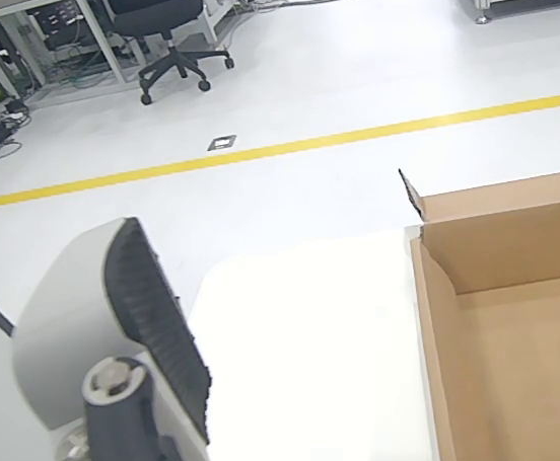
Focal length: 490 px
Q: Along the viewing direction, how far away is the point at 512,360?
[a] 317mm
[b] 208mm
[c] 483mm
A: a
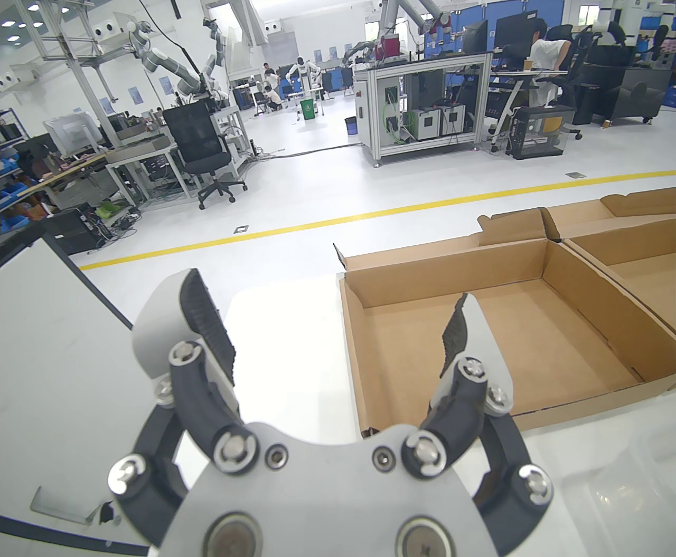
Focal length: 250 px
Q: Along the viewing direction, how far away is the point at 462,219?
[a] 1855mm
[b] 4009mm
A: a
